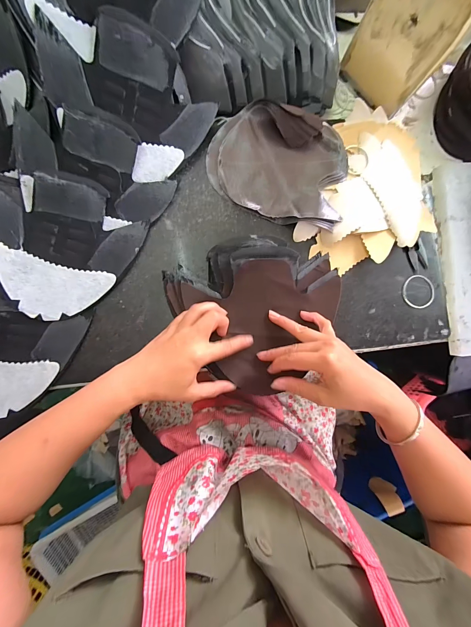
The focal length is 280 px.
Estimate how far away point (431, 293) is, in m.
0.413
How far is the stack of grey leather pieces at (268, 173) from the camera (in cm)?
39.5
